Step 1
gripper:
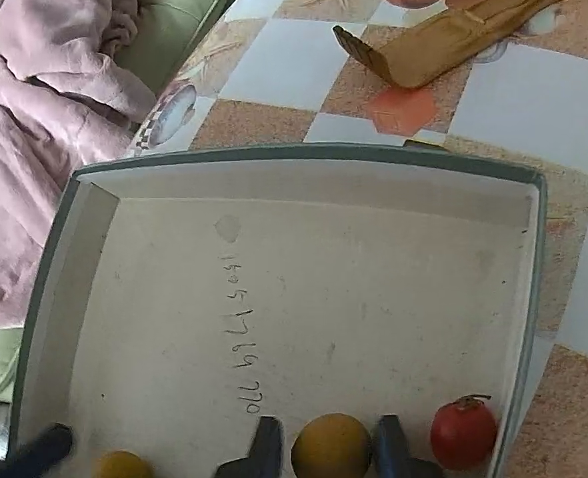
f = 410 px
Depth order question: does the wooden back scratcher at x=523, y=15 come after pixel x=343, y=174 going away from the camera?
Yes.
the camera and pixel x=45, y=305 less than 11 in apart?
Yes.
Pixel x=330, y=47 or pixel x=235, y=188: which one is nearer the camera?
pixel x=235, y=188
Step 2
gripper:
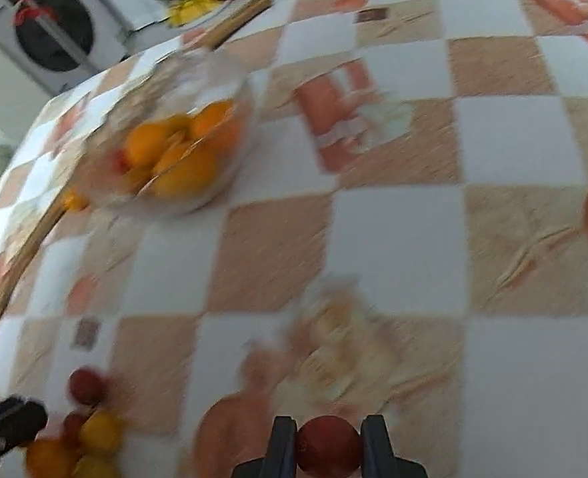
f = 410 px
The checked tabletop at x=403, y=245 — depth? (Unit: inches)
7.1
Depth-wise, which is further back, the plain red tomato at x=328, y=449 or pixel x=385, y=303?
pixel x=385, y=303
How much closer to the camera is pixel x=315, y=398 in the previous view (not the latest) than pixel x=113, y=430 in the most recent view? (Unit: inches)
1.8
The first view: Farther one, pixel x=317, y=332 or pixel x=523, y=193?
pixel x=317, y=332
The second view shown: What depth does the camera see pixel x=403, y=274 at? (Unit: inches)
6.8
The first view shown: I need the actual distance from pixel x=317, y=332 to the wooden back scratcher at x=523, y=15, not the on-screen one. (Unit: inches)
7.2
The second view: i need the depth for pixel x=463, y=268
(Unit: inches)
6.4
